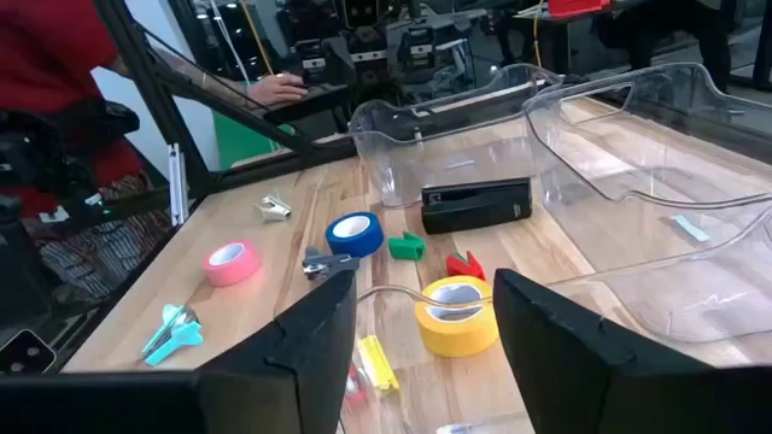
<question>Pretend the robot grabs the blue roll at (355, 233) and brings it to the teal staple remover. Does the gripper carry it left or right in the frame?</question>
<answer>left</answer>
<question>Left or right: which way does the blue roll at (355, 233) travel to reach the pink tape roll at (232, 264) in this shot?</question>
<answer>left</answer>
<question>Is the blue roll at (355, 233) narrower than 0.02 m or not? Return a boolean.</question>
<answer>False</answer>
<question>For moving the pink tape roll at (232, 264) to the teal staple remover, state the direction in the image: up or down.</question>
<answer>down</answer>
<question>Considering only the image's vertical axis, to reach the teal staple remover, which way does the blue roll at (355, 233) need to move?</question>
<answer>down</answer>
